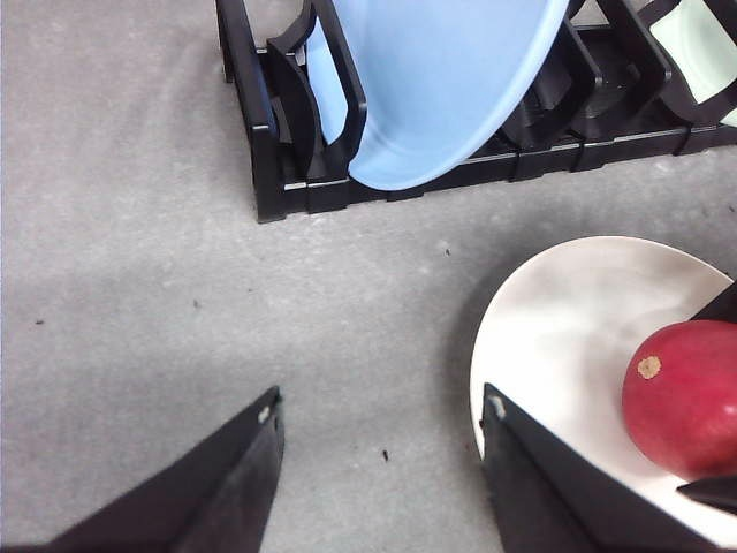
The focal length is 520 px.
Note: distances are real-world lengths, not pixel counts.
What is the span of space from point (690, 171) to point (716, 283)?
0.352 ft

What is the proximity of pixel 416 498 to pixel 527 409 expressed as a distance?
0.08 metres

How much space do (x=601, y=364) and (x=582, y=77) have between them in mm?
166

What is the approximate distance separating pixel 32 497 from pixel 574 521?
246 millimetres

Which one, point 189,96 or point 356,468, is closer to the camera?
point 356,468

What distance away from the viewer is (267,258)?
29.8 cm

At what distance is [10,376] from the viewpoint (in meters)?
0.25

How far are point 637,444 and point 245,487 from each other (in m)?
0.23

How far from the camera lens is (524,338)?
293mm

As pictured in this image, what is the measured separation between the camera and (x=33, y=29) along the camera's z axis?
340 mm

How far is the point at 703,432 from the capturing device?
0.716 feet

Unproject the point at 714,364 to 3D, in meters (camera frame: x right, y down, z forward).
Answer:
(0.140, 0.038, 0.223)

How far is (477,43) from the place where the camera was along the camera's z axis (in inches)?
9.52

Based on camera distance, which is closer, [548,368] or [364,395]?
[364,395]

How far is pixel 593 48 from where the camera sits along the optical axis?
414 millimetres

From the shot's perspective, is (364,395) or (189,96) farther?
(189,96)

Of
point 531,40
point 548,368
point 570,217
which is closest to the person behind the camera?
point 531,40

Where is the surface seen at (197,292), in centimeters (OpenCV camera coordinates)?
(-10.0, 0.9, 28.2)

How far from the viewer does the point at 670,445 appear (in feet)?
0.76

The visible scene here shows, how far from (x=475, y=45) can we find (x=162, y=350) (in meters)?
0.21

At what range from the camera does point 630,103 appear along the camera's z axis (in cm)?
33.4

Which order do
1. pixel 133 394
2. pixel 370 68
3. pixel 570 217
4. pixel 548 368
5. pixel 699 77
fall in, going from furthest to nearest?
pixel 699 77, pixel 570 217, pixel 370 68, pixel 548 368, pixel 133 394

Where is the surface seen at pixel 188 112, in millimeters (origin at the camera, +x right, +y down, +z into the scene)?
(-123, -103, 332)
